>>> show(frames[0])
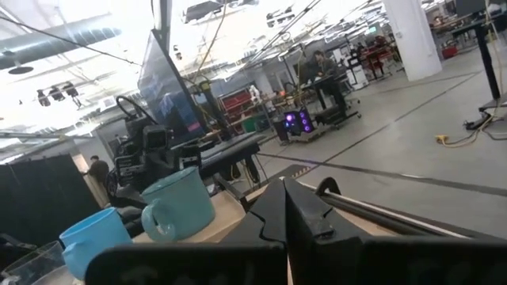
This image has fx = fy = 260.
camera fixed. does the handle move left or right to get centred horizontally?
right
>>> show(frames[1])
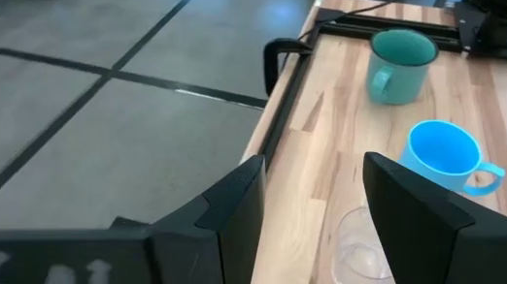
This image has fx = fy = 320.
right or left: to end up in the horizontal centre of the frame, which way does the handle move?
left
